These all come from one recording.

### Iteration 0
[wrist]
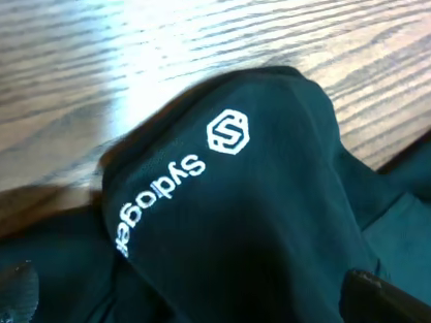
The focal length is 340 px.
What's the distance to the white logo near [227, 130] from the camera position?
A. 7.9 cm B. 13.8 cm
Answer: B.
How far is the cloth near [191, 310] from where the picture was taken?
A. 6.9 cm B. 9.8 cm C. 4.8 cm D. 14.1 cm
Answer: D.
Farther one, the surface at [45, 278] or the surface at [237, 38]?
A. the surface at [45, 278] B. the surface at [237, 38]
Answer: B.
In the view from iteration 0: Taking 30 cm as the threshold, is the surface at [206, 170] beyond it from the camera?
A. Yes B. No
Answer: B.

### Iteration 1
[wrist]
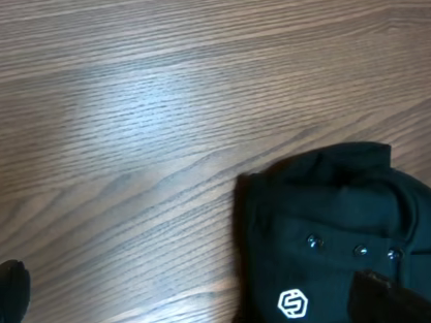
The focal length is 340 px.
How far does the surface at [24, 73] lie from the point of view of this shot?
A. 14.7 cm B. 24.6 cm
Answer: B.
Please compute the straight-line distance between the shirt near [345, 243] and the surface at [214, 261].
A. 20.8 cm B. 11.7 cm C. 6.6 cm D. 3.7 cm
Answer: B.
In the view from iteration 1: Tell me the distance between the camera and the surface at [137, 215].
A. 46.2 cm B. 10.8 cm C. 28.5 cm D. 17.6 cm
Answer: C.

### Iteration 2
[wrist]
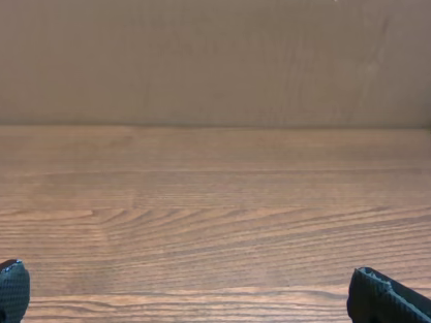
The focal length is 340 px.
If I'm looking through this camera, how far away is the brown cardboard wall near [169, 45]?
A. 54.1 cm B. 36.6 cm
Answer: A.
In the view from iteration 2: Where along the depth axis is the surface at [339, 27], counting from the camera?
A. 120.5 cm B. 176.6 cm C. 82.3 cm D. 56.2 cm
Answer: D.
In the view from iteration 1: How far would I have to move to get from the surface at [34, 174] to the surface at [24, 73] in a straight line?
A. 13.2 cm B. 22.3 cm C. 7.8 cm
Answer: C.
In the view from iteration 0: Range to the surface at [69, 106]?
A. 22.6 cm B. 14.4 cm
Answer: B.
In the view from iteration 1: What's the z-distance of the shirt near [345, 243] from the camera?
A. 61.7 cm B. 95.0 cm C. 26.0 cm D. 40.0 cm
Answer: C.
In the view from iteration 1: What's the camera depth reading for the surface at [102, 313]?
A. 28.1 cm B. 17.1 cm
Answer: A.
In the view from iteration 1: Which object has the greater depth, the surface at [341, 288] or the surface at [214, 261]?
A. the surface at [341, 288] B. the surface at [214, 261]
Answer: B.
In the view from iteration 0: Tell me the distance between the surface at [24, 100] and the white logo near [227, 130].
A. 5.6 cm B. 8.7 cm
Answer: B.
